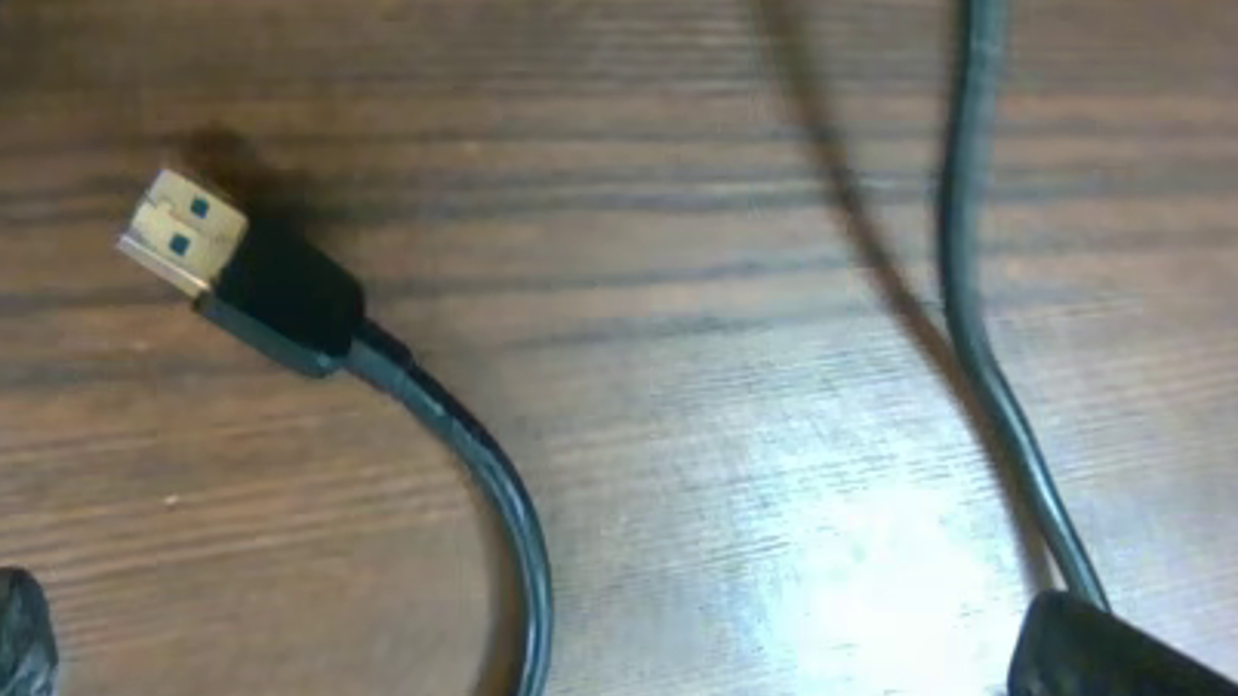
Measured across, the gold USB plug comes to 1.3 centimeters.
